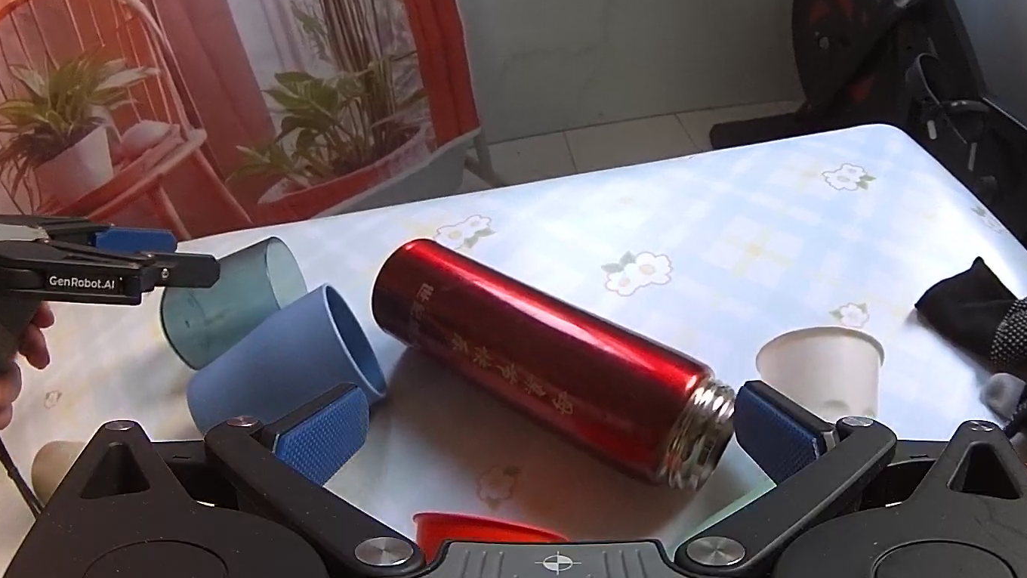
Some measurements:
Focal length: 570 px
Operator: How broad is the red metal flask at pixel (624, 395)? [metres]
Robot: 0.054 m
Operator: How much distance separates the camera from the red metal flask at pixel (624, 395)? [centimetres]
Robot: 23.3 cm
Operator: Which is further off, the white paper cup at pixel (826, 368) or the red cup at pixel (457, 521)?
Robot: the white paper cup
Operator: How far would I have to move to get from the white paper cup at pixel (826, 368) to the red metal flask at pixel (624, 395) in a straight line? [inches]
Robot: 3.6 in
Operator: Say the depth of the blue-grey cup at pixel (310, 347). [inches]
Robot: 10.1 in
